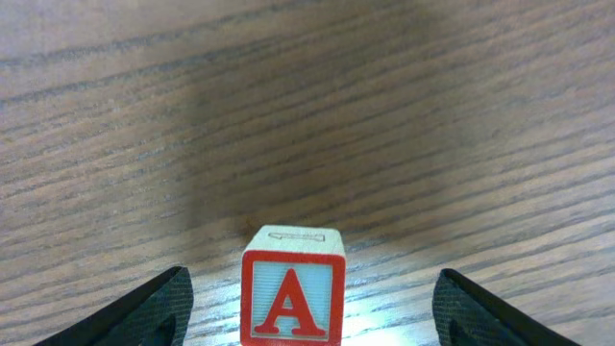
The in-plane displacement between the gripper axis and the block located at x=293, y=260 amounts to 0.004 m left and 0.008 m up.
